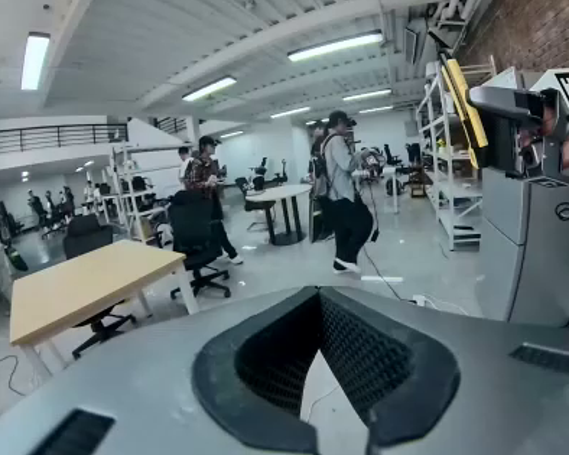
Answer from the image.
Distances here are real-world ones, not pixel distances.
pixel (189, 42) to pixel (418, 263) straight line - 377cm.
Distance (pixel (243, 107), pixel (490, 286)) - 599cm.
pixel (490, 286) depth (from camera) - 107cm.
